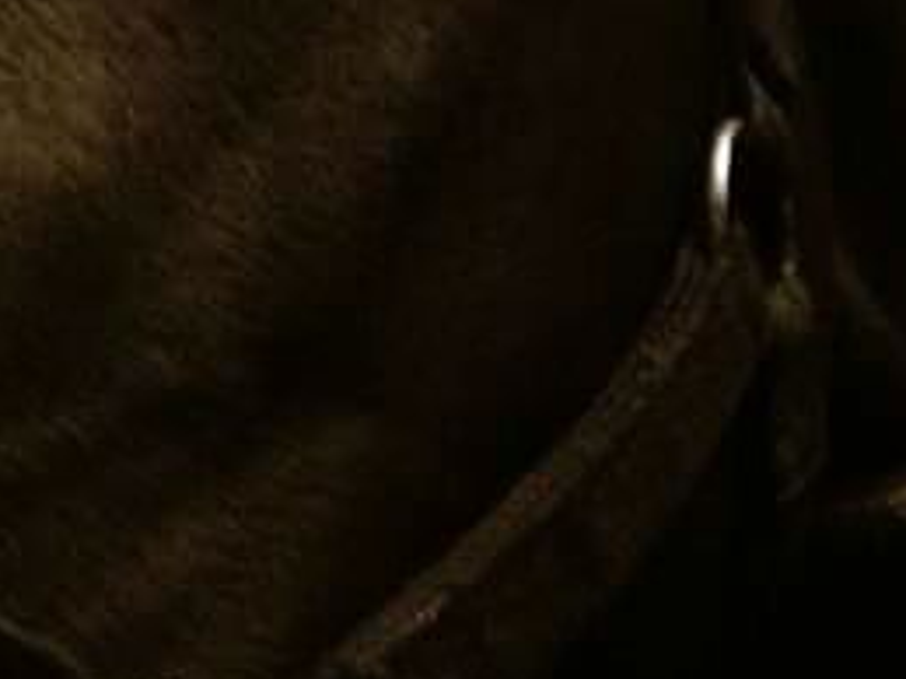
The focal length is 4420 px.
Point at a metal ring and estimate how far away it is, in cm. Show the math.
Location: (722, 180)
Edges: (711, 246), (729, 120)
Apparent span = sqrt((729 - 711)^2 + (246 - 120)^2) = 127 px
Physical span ≈ 3.0 cm
Depth = focal length * physical span / apparent span = 4420 * 3.0 / 127 = 104.4 cm
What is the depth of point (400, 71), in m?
0.97
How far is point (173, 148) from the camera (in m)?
0.93
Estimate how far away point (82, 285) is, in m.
0.91
